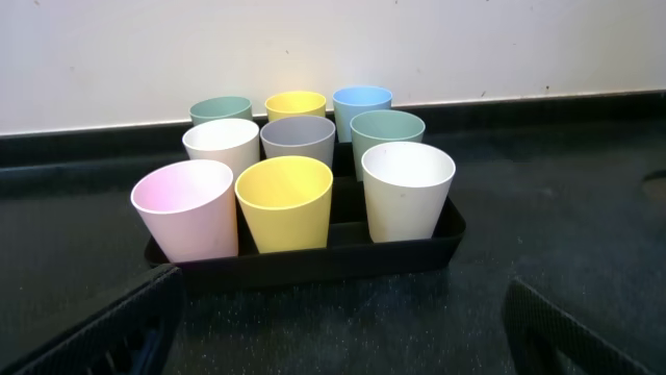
Q1. Before I do anything, I need to know how wide the white cup is.
A) 1.7cm B) 3.3cm C) 0.8cm D) 6.6cm
A1. D

Q2. camera to the white cup distance pls
A) 24.8cm B) 53.8cm
A2. A

